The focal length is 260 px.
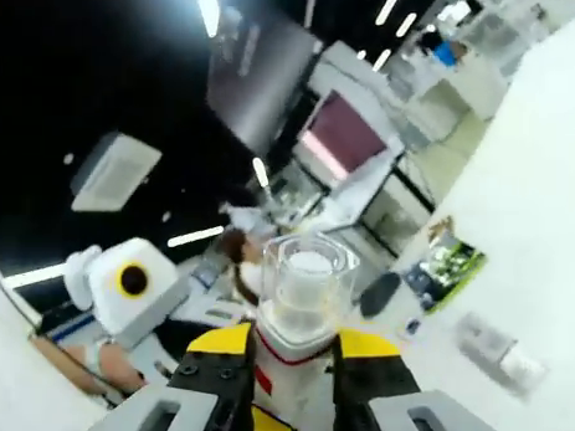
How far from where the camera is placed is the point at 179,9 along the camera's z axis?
157.5cm

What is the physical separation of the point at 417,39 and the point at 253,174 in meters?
3.764

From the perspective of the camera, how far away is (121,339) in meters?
0.142

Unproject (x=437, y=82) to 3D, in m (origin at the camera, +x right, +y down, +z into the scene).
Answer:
(1.740, -1.543, 2.415)

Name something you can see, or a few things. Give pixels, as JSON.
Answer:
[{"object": "cap", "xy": [308, 275]}]

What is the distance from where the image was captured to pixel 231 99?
2.850 feet

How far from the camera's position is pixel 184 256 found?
14.896ft

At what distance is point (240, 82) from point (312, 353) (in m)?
0.837

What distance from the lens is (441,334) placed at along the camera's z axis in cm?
25.8

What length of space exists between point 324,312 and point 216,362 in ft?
0.144

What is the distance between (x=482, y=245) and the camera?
0.305 metres

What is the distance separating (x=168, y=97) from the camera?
241.1 cm

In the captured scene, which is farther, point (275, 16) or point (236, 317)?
point (275, 16)

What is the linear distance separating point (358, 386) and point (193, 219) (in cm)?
463.4

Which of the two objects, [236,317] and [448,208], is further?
[448,208]

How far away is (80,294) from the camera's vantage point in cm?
14.5

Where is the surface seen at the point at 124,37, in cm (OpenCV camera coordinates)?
(-131.9, -139.5, 143.6)

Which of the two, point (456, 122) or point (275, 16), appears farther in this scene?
point (456, 122)
